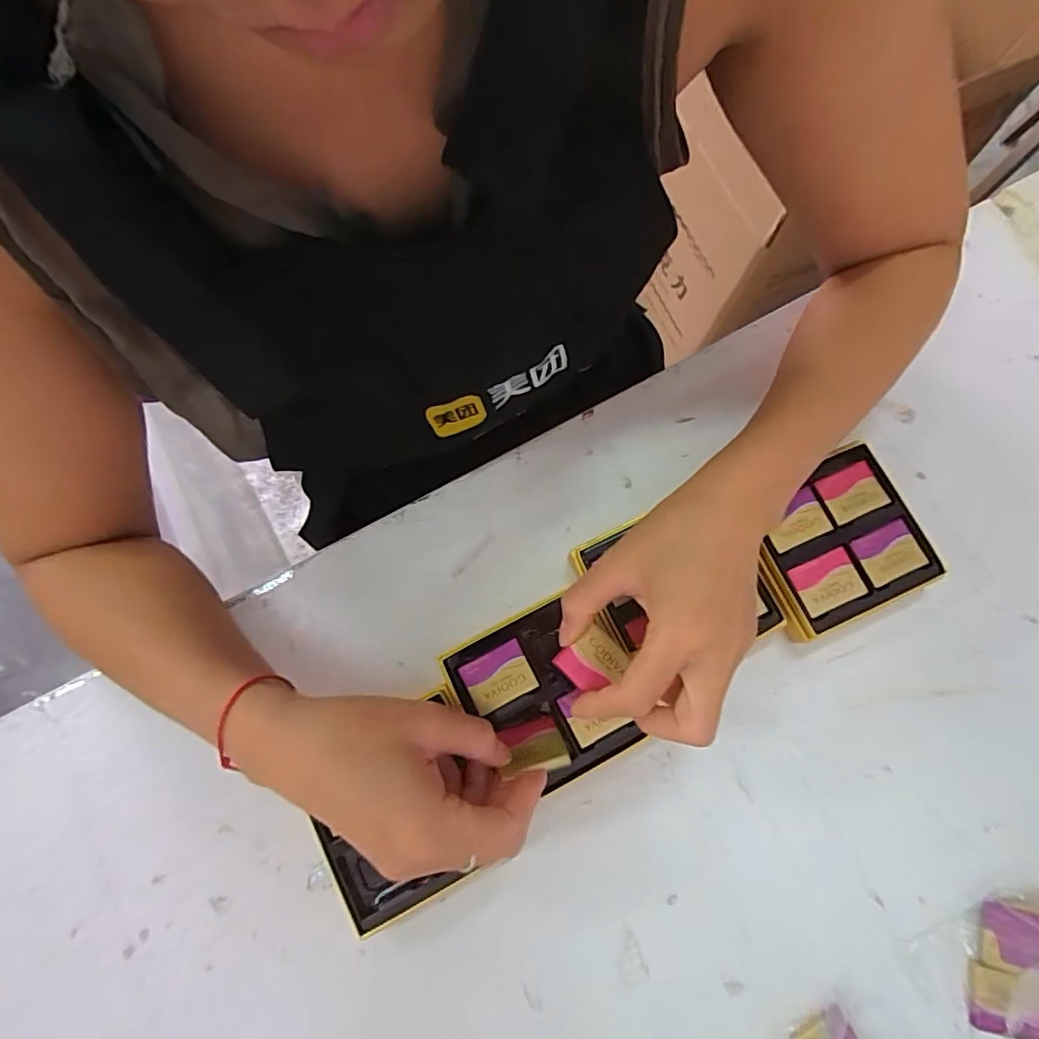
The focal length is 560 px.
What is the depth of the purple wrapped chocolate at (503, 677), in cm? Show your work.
Opposite edges: (468, 692), (527, 661)
Real size ≈ 3.9 cm
Apparent size = √((527 - 468)² + (692 - 661)²) = 67 px
Depth = focal length · real size / apparent size = 560 · 3.9 / 67 = 32.6 cm
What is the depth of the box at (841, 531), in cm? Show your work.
Opposite edges: (765, 579), (907, 507)
Real size ≈ 10.2 cm
Apparent size = √((907 - 765)² + (579 - 507)²) = 159 px
Depth = focal length · real size / apparent size = 560 · 10.2 / 159 = 35.9 cm
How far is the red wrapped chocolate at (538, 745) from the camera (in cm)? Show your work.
Opposite edges: (500, 739), (563, 739)
Real size ≈ 3.4 cm
Apparent size = 563 - 500 = 63 px
Depth = focal length · real size / apparent size = 560 · 3.4 / 63 = 30.2 cm
